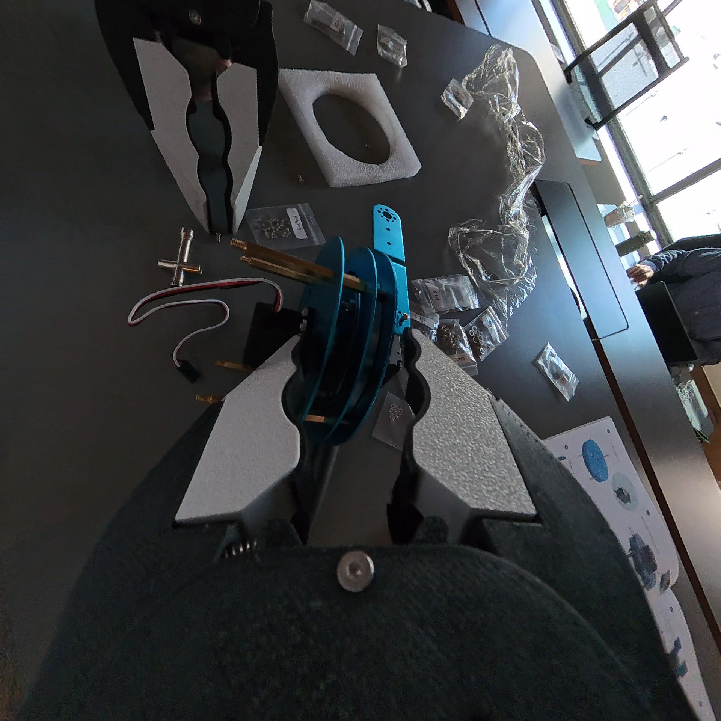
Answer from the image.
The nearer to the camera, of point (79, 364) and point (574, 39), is point (79, 364).
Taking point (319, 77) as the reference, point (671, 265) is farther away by 1.25 m.
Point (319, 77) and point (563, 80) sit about 2.19 m from each other.
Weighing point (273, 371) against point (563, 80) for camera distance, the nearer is point (273, 371).
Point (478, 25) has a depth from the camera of 1.38 m.
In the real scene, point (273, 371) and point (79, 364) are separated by 0.16 m, point to point.
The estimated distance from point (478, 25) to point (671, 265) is 1.49 m.
